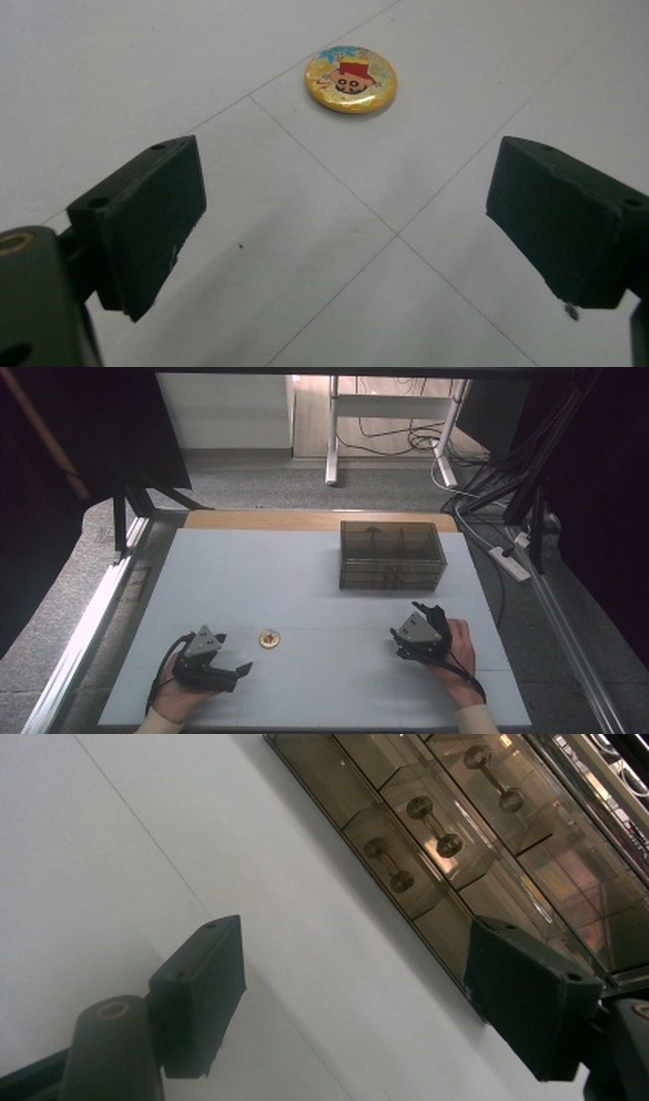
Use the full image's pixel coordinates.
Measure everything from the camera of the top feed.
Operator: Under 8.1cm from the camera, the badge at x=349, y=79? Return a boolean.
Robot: False
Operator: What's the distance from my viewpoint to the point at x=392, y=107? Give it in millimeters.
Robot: 157mm
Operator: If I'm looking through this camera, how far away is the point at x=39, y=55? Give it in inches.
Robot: 6.3in
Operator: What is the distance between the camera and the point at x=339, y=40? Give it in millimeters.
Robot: 177mm
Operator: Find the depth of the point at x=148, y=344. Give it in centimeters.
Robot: 10.7cm
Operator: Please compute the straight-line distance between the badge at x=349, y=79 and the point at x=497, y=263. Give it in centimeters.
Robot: 10.0cm
